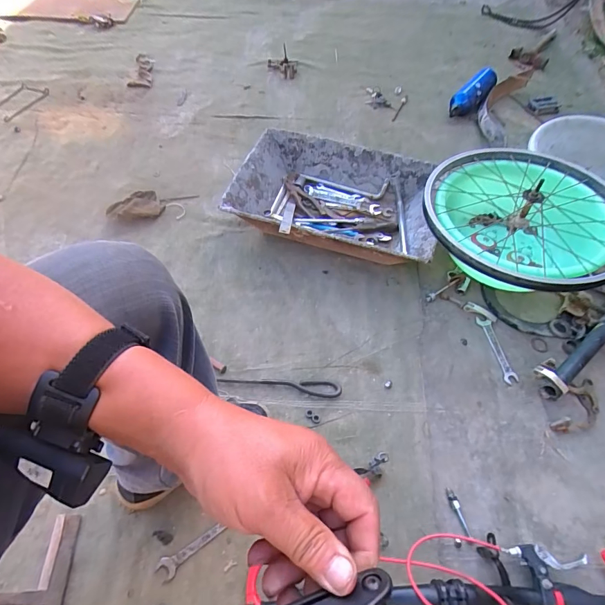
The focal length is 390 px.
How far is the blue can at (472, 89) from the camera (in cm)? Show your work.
Opposite edges: (449, 116), (496, 73)
True size across the view ≈ 18.3 cm
Size in pixels = √((496 − 449)² + (116 − 73)²) = 64 px
Depth = focal length × true size / size in pixels = 390 × 18.3 / 64 = 111.5 cm
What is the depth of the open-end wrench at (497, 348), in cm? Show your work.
Opposite edges: (478, 315), (512, 385)
True size across the view ≈ 15.7 cm
Size in pixels = √((512 − 478)² + (385 − 315)²) = 78 px
Depth = focal length × true size / size in pixels = 390 × 15.7 / 78 = 78.5 cm
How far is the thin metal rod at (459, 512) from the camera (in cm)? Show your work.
Opposite edges: (446, 488), (470, 535)
True size across the view ≈ 8.8 cm
Size in pixels = √((470 − 446)² + (535 − 488)²) = 53 px
Depth = focal length × true size / size in pixels = 390 × 8.8 / 53 = 64.8 cm
